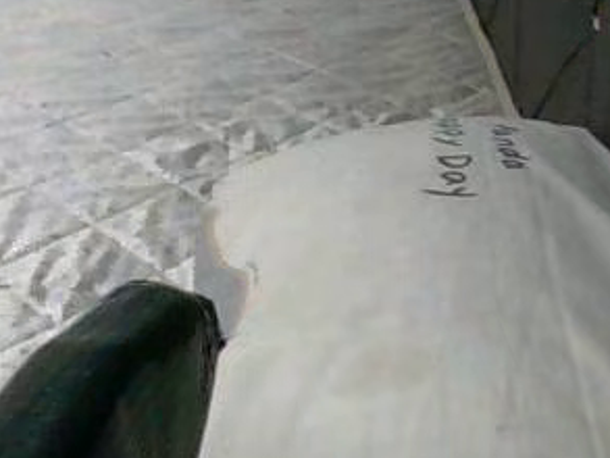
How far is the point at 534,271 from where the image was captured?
44.3 cm

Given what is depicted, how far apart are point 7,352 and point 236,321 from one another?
23.0cm

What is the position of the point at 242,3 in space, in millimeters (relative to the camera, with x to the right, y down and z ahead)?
(-81, -306, 1193)

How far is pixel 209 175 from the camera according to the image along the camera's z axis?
84.6 cm

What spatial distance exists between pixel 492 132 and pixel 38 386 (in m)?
0.541

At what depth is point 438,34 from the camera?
3.619 feet

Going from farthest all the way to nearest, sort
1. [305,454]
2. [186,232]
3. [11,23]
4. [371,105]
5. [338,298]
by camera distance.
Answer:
[11,23] > [371,105] > [186,232] > [338,298] > [305,454]

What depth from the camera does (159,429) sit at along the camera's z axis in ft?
0.276

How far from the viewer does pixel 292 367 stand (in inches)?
17.22

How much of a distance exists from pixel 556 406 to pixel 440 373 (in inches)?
2.24

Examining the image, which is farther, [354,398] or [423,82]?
[423,82]

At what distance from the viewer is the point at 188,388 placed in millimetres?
92

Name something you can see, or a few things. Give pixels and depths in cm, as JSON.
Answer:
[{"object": "pillow", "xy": [471, 436], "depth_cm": 36.4}]

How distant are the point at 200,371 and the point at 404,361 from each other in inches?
12.55

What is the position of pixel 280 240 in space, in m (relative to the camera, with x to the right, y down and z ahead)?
(-0.014, 0.008, 0.538)

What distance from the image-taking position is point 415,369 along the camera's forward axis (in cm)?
40.1

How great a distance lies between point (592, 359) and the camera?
15.32 inches

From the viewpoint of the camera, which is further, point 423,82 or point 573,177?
point 423,82
